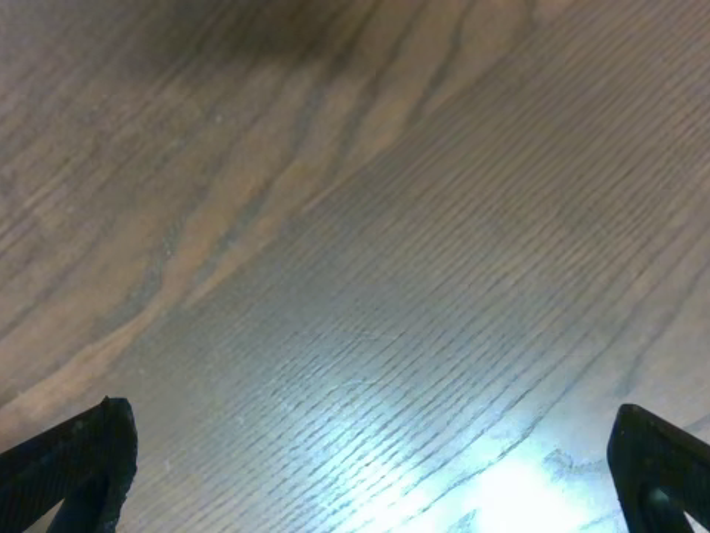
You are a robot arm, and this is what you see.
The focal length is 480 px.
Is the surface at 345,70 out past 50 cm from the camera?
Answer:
No
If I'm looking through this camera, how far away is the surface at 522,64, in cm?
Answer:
22.8 cm
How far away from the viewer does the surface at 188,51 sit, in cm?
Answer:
22.9 cm
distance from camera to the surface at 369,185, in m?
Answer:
0.237 m
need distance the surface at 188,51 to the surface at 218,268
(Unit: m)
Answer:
0.105 m
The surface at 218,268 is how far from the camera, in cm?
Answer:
24.3 cm
